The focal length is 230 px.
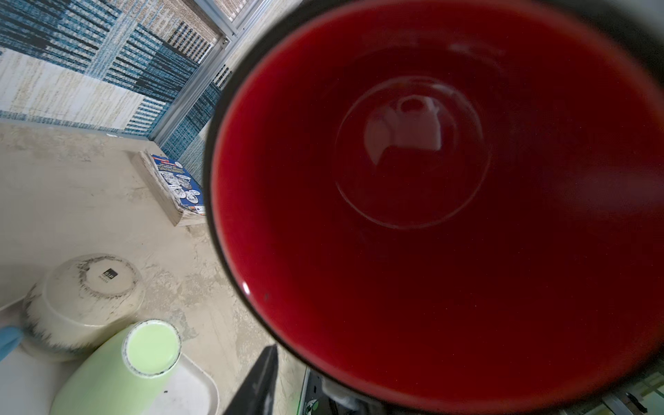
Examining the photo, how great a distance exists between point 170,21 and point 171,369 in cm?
63.8

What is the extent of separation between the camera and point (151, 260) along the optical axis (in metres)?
0.428

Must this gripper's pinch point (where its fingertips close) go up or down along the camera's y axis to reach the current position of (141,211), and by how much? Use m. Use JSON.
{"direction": "up", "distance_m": 0.029}

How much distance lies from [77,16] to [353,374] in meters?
0.641

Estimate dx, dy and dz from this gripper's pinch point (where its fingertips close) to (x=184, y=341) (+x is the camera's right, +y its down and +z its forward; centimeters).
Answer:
(-21.7, 16.4, 28.3)

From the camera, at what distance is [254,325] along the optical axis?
51.2 centimetres

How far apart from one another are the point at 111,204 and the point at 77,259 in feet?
0.740

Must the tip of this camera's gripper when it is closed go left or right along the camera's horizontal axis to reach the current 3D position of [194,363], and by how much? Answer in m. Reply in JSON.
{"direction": "left", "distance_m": 0.186}

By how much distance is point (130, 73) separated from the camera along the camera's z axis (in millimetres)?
539

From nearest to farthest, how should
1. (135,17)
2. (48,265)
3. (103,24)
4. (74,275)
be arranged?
1. (74,275)
2. (48,265)
3. (103,24)
4. (135,17)

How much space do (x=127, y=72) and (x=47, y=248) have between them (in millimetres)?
403

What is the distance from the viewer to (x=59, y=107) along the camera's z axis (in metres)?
0.477

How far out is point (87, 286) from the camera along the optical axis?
246 millimetres

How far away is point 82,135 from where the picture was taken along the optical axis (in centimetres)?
50.0

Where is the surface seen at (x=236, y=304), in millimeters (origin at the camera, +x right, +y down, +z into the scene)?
(-181, 215, 514)

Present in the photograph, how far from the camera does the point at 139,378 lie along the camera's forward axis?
0.721ft

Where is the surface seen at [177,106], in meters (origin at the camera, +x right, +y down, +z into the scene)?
(-0.427, -0.265, 0.704)

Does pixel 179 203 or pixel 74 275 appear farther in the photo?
pixel 179 203

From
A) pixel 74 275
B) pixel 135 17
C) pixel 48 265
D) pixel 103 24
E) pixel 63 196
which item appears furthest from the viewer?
pixel 135 17

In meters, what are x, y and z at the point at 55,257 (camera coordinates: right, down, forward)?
(-0.364, 0.075, 0.321)

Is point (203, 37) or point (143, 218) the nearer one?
point (143, 218)

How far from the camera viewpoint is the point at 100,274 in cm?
26.2

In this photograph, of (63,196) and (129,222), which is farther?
(129,222)

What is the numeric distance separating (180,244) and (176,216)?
6.4 centimetres

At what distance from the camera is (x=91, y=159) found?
1.568 feet

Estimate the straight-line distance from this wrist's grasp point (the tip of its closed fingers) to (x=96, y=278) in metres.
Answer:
0.295

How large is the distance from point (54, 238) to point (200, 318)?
241 mm
